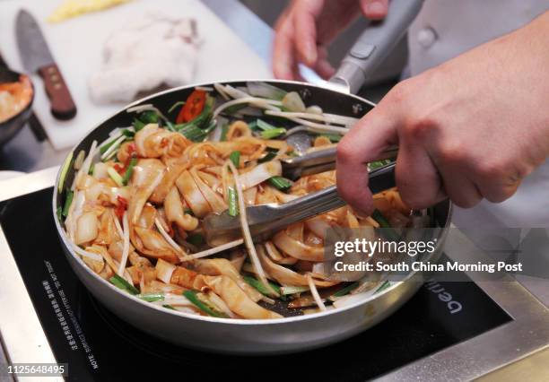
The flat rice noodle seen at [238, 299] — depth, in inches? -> It's roughly 23.5 inches from the lens.
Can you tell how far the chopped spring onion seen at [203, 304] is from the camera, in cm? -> Its depth is about 59.7 centimeters.
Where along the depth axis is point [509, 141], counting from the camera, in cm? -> About 53.6 centimeters from the camera.
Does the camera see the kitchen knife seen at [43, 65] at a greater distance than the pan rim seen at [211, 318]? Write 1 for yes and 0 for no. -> 1
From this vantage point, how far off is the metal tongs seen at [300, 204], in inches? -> Its depth is about 24.4 inches.
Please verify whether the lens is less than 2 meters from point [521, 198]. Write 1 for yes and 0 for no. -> 1
